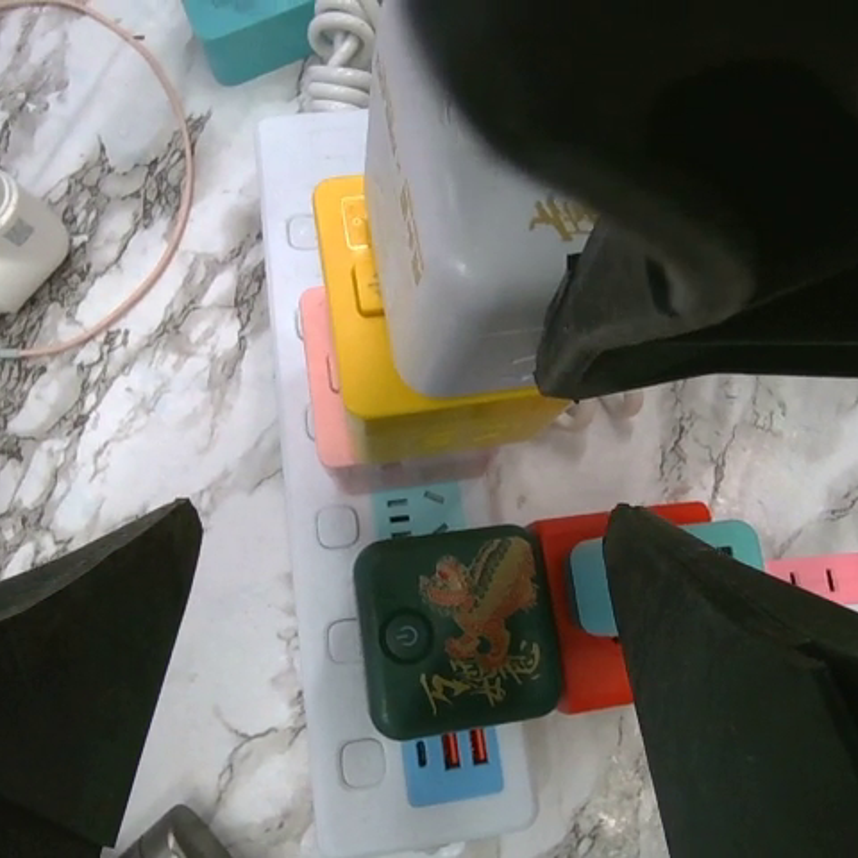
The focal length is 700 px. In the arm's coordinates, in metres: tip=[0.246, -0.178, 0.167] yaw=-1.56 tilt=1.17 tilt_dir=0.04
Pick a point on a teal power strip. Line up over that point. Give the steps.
Teal power strip: at (252, 36)
Where the gripper would land: (428, 559)
Gap right in the picture: about -0.089 m
Gap up in the picture: about 0.260 m
Picture right, in the arm's axes = (cos(yaw), sin(yaw)) = (cos(-1.56), sin(-1.56)) = (0.011, -1.000)
Picture up, in the arm's axes = (-sin(yaw), cos(yaw)) = (1.000, 0.011)
Move = gap right * picture right + gap up * picture up = -0.089 * (0.011, -1.000) + 0.260 * (1.000, 0.011) = (0.259, 0.092) m
Target = tip + move = (0.246, -0.178) + (0.259, 0.092) = (0.505, -0.086) m
Distance to move = sqrt(0.259^2 + 0.092^2) = 0.275 m
Lined up already (within 0.02 m)? 0.275 >= 0.02, so no
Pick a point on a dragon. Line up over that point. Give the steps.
Dragon: at (487, 590)
Where the gripper would land: (428, 559)
Gap right in the picture: about 0.017 m
Gap up in the picture: about -0.008 m
Picture right, in the arm's axes = (cos(yaw), sin(yaw)) = (cos(-1.56), sin(-1.56)) = (0.011, -1.000)
Picture up, in the arm's axes = (-sin(yaw), cos(yaw)) = (1.000, 0.011)
Move = gap right * picture right + gap up * picture up = 0.017 * (0.011, -1.000) + (-0.008) * (1.000, 0.011) = (-0.008, -0.017) m
Target = tip + move = (0.246, -0.178) + (-0.008, -0.017) = (0.238, -0.195) m
Distance to move = sqrt((-0.008)^2 + (-0.017)^2) = 0.019 m
Lined up already (within 0.02 m)? 0.019 < 0.02, so yes
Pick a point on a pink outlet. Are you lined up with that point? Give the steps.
Pink outlet: at (844, 580)
Where the gripper would land: (428, 559)
Gap right in the picture: about 0.131 m
Gap up in the picture: about -0.005 m
Picture right, in the arm's axes = (cos(yaw), sin(yaw)) = (cos(-1.56), sin(-1.56)) = (0.011, -1.000)
Picture up, in the arm's axes = (-sin(yaw), cos(yaw)) = (1.000, 0.011)
Move = gap right * picture right + gap up * picture up = 0.131 * (0.011, -1.000) + (-0.005) * (1.000, 0.011) = (-0.004, -0.131) m
Target = tip + move = (0.246, -0.178) + (-0.004, -0.131) = (0.242, -0.309) m
Distance to move = sqrt((-0.004)^2 + (-0.131)^2) = 0.131 m
Lined up (within 0.02 m)? 0.131 >= 0.02, so no
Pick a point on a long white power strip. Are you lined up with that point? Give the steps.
Long white power strip: at (363, 812)
Where the gripper would land: (428, 559)
Gap right in the picture: about -0.027 m
Gap up in the picture: about -0.079 m
Picture right, in the arm's axes = (cos(yaw), sin(yaw)) = (cos(-1.56), sin(-1.56)) = (0.011, -1.000)
Picture up, in the arm's axes = (-sin(yaw), cos(yaw)) = (1.000, 0.011)
Move = gap right * picture right + gap up * picture up = -0.027 * (0.011, -1.000) + (-0.079) * (1.000, 0.011) = (-0.079, 0.026) m
Target = tip + move = (0.246, -0.178) + (-0.079, 0.026) = (0.167, -0.152) m
Distance to move = sqrt((-0.079)^2 + 0.026^2) = 0.083 m
Lined up (within 0.02 m)? 0.083 >= 0.02, so no
